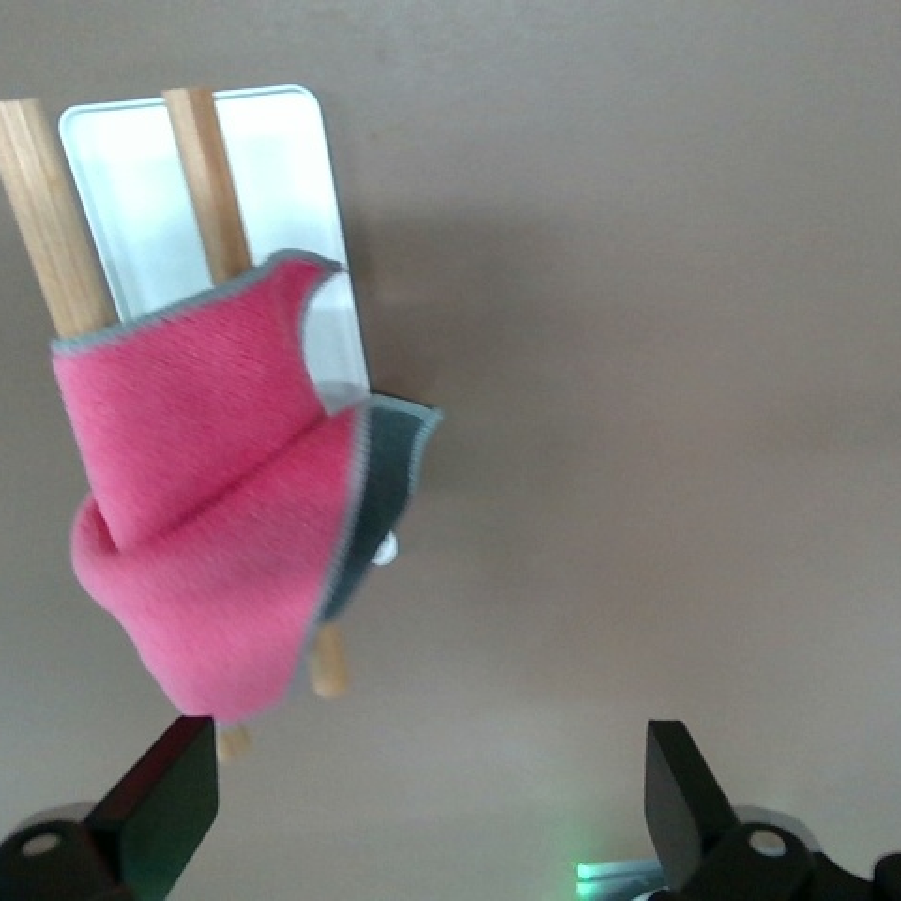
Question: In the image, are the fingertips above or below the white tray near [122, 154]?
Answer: below

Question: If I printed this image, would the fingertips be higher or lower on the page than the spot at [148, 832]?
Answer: higher

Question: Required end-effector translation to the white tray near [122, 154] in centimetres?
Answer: 14 cm to the left, 18 cm up and 16 cm forward

